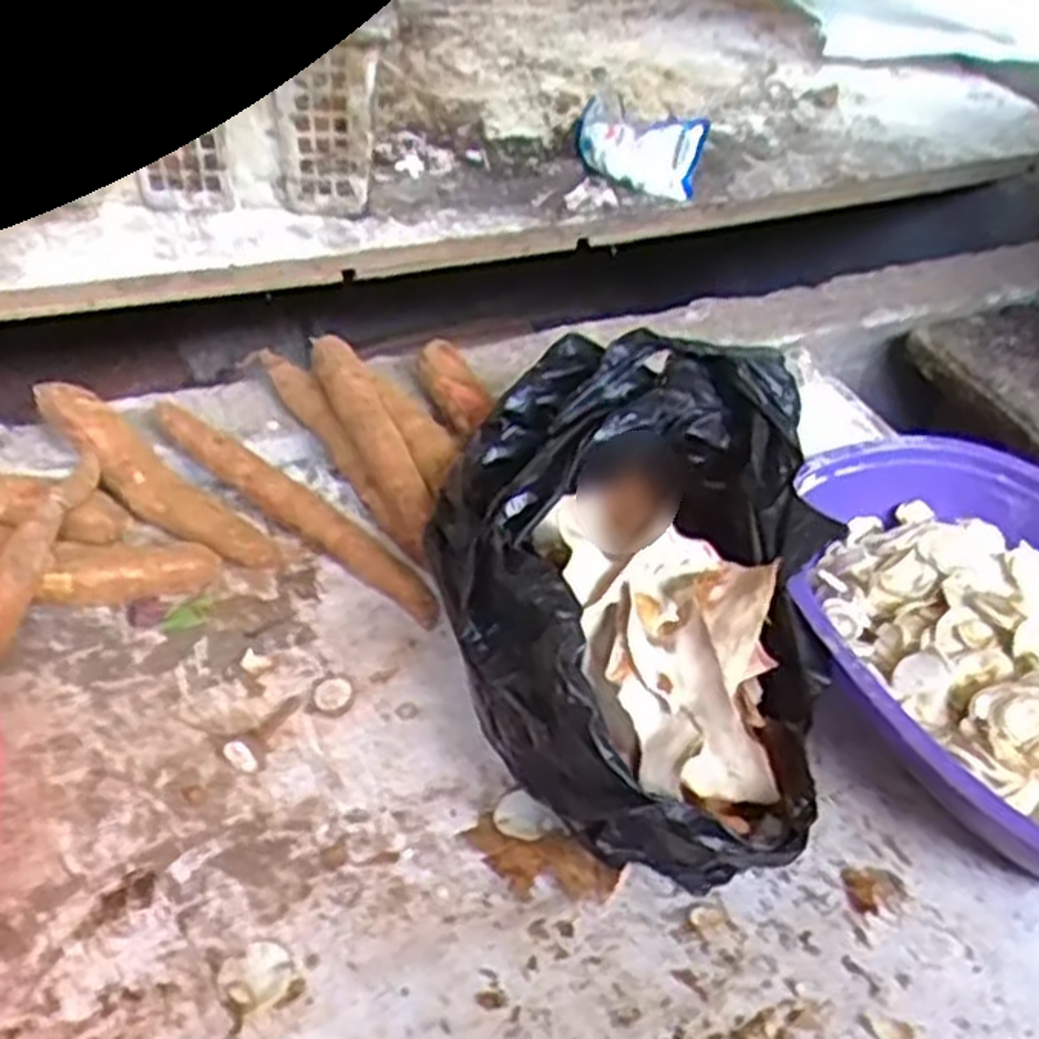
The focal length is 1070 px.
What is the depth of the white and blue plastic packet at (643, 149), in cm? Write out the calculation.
Opposite edges: (576, 132), (700, 158)
Physical size: about 11.7 cm
Apparent size = sqrt((700 - 576)^2 + (158 - 132)^2) = 127 px
Depth = focal length * physical size / apparent size = 1070 * 11.7 / 127 = 98.6 cm
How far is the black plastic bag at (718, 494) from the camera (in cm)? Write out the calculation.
Opposite edges: (649, 330), (649, 869)
Physical size: about 28.8 cm
Apparent size = 869 - 330 = 539 px
Depth = focal length * physical size / apparent size = 1070 * 28.8 / 539 = 57.2 cm
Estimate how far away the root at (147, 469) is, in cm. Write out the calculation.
Opposite edges: (34, 386), (255, 568)
Physical size: about 17.8 cm
Apparent size = sqrt((255 - 34)^2 + (568 - 386)^2) = 286 px
Depth = focal length * physical size / apparent size = 1070 * 17.8 / 286 = 66.6 cm
